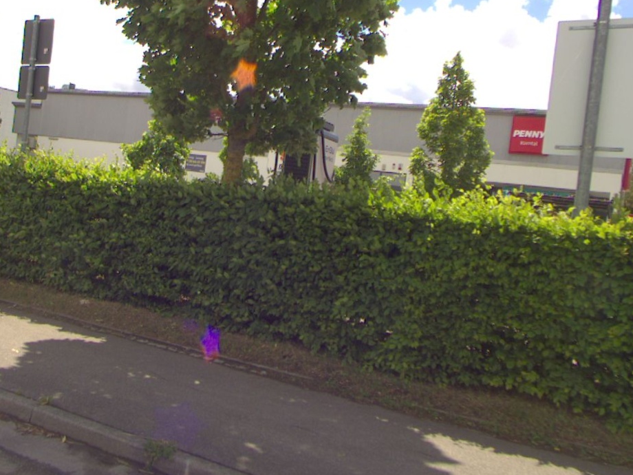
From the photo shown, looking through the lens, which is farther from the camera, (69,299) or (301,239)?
(69,299)

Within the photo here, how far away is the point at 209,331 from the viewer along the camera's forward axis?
23.4 ft

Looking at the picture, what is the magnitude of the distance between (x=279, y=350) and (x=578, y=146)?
3312 millimetres

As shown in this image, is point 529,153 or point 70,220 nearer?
point 70,220

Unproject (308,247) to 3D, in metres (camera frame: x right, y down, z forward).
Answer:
(-0.09, 0.09, 6.66)

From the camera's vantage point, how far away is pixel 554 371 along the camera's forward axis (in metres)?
5.89

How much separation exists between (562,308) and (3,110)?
217 feet

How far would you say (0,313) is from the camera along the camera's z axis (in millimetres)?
7089

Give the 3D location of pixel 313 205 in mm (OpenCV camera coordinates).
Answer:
(-48, -299, 6658)

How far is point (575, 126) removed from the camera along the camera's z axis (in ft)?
22.0

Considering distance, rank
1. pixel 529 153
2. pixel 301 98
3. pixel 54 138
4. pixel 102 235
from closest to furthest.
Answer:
pixel 301 98 → pixel 102 235 → pixel 529 153 → pixel 54 138

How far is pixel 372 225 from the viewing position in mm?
6417

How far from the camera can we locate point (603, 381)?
5815 millimetres

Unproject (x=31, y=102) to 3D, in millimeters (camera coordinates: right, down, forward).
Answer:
(-3878, -1787, 8760)

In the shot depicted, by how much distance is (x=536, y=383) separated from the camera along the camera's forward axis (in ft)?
19.5

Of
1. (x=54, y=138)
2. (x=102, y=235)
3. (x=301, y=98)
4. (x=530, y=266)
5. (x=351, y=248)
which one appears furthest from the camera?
(x=54, y=138)

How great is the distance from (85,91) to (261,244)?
1950 inches

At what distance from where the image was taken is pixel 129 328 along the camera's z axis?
7.12m

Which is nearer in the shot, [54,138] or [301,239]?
[301,239]

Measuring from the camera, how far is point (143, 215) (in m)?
7.42

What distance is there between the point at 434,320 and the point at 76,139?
50.9 metres

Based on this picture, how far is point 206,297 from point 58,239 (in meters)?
1.94

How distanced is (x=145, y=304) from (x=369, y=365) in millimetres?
2680
